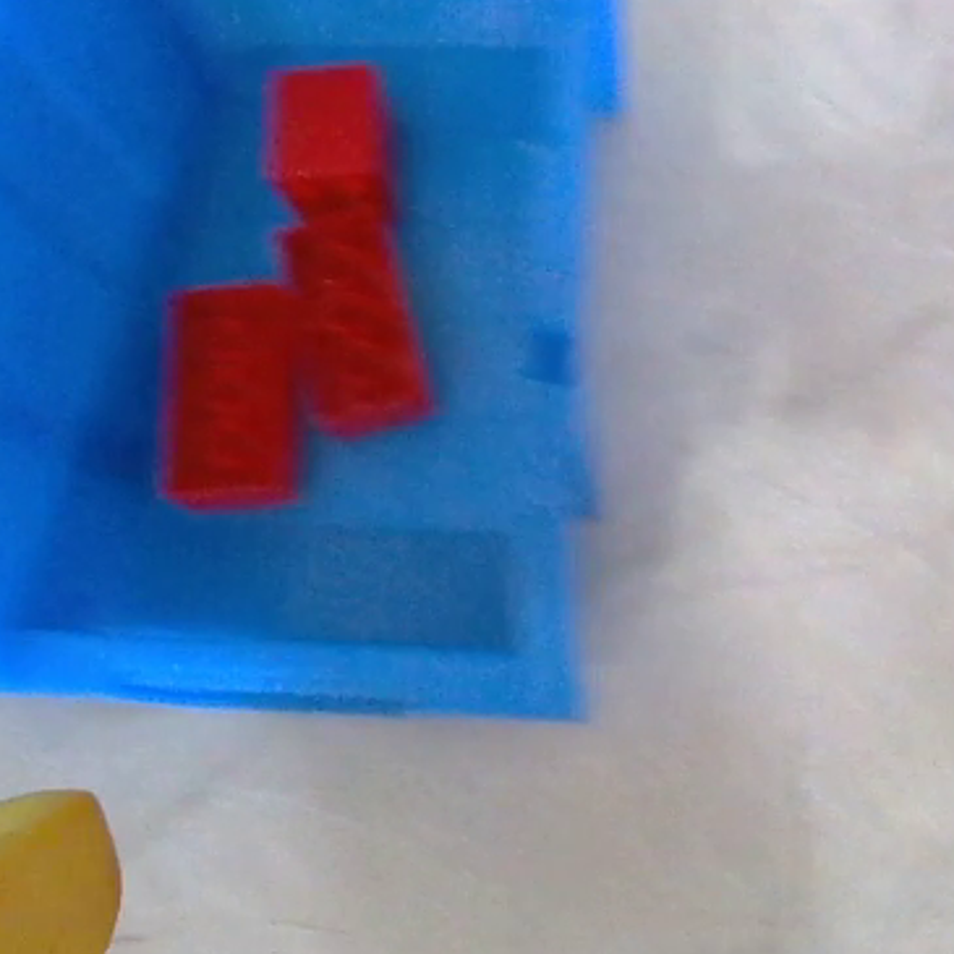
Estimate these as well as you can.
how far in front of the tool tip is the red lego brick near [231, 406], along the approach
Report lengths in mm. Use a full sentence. Ignoring sideways offset, the red lego brick near [231, 406] is ahead of the fingertips along the gripper's pointing direction by 205 millimetres.
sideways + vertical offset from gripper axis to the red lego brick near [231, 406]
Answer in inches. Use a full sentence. To line the gripper up with the red lego brick near [231, 406] in its own frame, it should move 4 inches to the left and 2 inches down.
